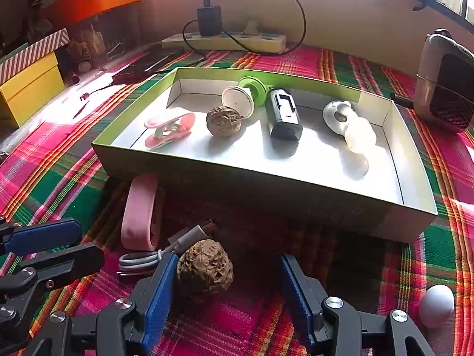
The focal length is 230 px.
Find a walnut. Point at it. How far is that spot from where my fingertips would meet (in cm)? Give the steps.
Where the fingertips would meet: at (227, 263), depth: about 12.9 cm
Walnut: at (205, 273), depth: about 10.3 cm
Forward = object depth - fingertip depth = 10.3 - 12.9 = -2.6 cm
Right of the fingertips: about -1.1 cm
Down from the fingertips: about -0.3 cm
Distance = sqrt(forward^2 + right^2 + down^2) = sqrt((-2.6)^2 + (-1.1)^2 + (-0.3)^2) = 2.8 cm
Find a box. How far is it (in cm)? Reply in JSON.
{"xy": [274, 180], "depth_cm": 12.1}
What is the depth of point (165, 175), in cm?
15.0
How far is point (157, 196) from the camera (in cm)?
13.9
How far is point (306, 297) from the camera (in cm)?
7.8
